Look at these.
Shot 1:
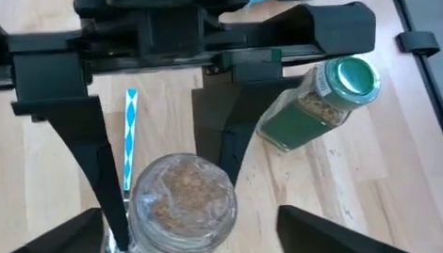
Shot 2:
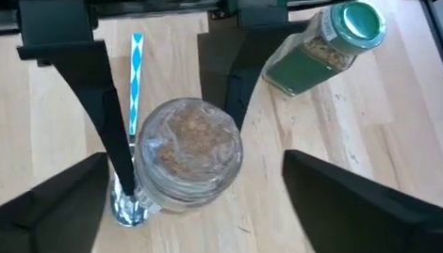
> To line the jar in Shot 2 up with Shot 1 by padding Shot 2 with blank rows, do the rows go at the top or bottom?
top
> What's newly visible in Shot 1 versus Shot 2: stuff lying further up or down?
up
